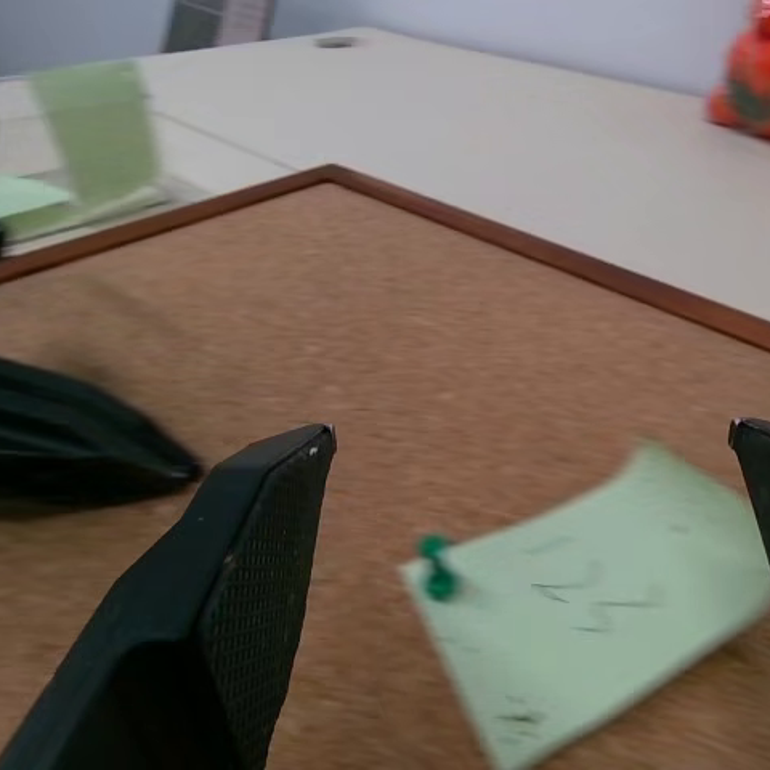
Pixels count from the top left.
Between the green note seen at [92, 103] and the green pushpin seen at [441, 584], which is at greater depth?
green note
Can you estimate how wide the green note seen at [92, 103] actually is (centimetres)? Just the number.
4.5
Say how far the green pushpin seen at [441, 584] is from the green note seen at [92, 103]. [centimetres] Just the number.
30.4
